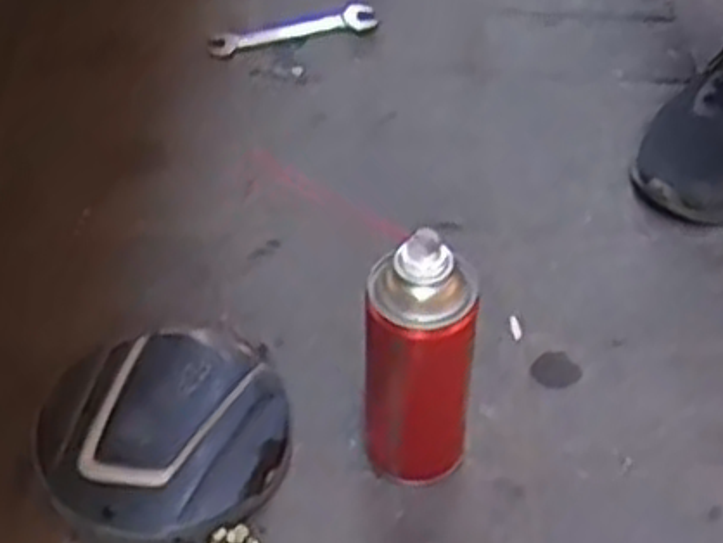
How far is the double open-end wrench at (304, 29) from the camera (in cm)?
98.7
